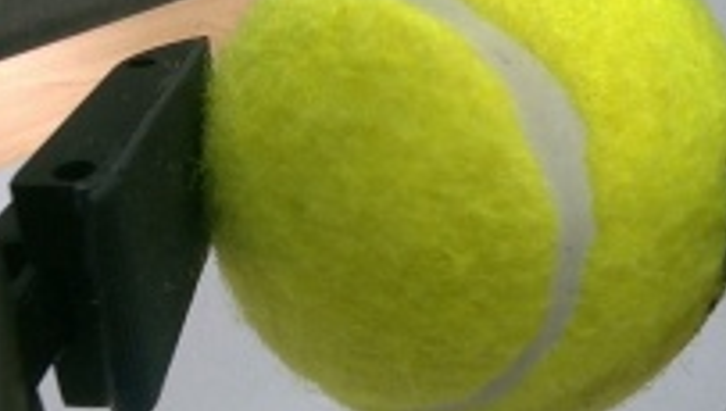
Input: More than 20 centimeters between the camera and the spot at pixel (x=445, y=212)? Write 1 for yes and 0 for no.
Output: 0
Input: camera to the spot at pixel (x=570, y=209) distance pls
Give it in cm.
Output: It's roughly 8.1 centimeters from the lens.
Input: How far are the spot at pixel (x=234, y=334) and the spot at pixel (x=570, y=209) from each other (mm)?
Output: ~266 millimeters
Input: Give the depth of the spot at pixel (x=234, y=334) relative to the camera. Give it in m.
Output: 0.331 meters, roughly.
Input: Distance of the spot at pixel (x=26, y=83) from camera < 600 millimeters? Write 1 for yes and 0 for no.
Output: 1
